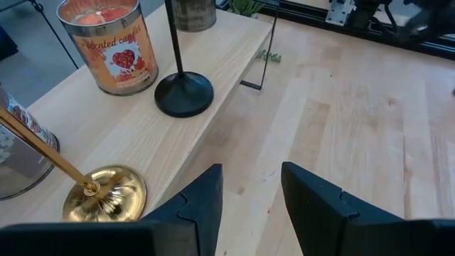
To be in line with the black holder at (183, 92), the fingertips should slide 0.060 meters left.
The vertical component of the black holder at (183, 92)'s offset from the gripper axis, in the wrist image, is 0.009 meters up.
In the gripper's frame, the gold holder at (106, 198) sits relative to its pointing line, up or down, at 0.056 meters down.
The depth of the black holder at (183, 92) is 0.251 meters.
Aligning the TCP with the gold holder at (106, 198) requires a shift to the left.
